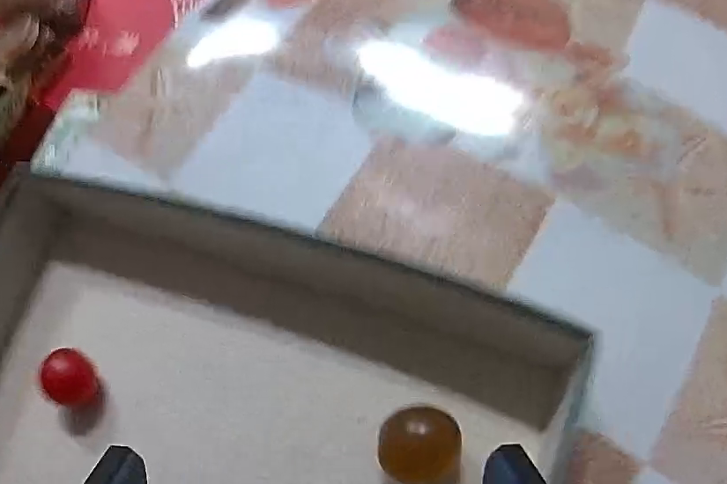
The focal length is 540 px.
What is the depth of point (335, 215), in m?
0.184
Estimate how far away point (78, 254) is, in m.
0.205
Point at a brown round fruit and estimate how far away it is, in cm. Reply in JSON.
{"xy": [419, 444], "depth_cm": 13.6}
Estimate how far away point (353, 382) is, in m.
0.164
